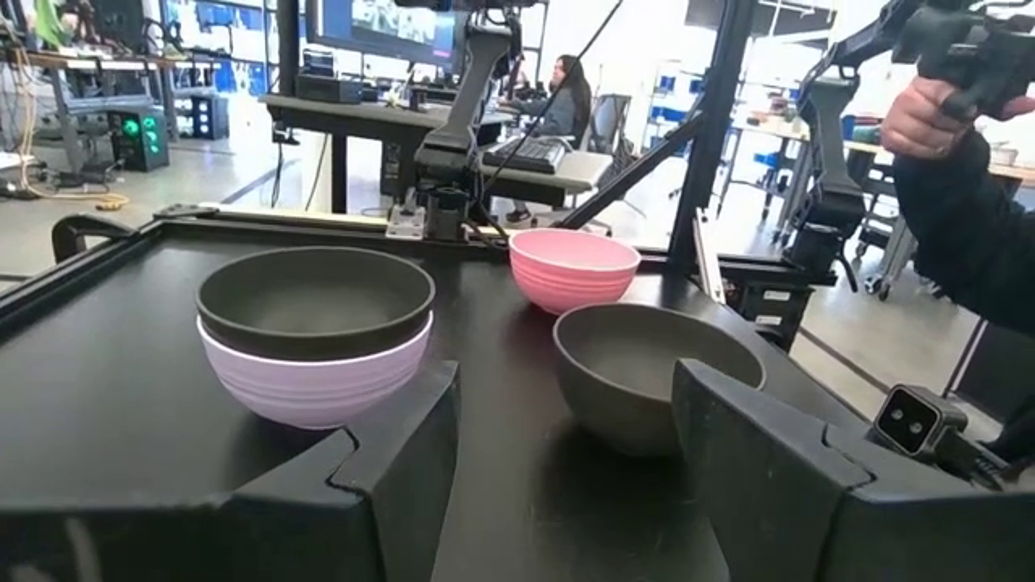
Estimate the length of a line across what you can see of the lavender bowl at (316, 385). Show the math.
True size ≈ 12.3 cm
Edge pixels: (215, 374), (417, 369)
Size in pixels = √((417 - 215)² + (374 - 369)²) = 202 px
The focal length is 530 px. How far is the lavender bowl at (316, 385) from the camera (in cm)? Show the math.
Depth = focal length · true size / size in pixels = 530 · 12.3 / 202 = 32.3 cm
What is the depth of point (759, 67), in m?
4.621
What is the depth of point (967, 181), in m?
0.470
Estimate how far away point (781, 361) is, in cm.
55.5
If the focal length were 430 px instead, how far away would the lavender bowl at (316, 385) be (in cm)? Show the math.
Depth = focal length · true size / size in pixels = 430 · 12.3 / 202 = 26.2 cm
